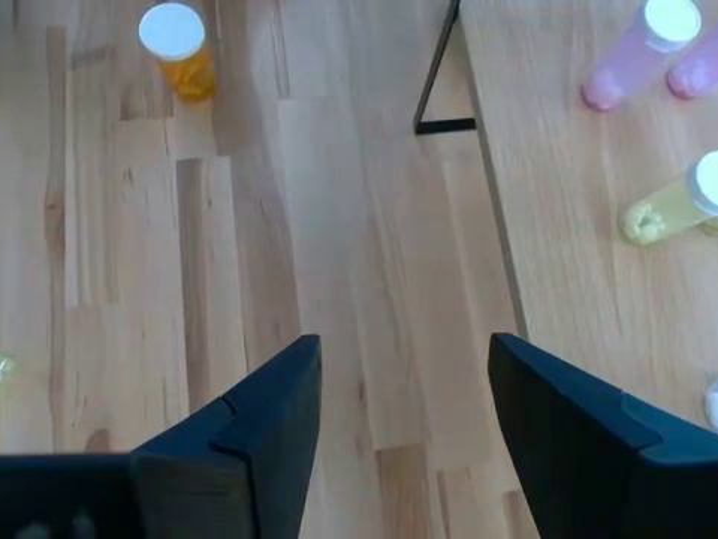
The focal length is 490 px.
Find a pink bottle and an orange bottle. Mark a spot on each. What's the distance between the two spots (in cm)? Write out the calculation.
Pink bottle: at (664, 27), depth ≈ 21.4 cm
Orange bottle: at (172, 36), depth ≈ 35.2 cm
Gap in the image plane ≈ 28.3 cm
Depth gap = 35.2 − 21.4 = 13.8 cm
Straight-line distance = √(gap in the image plane² + depth gap²) = √(28.3² + 13.8²) = 31.5 cm
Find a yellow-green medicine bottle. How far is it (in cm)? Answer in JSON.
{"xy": [714, 189], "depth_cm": 19.7}
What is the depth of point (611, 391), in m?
0.075
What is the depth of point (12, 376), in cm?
35.2
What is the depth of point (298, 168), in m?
0.407
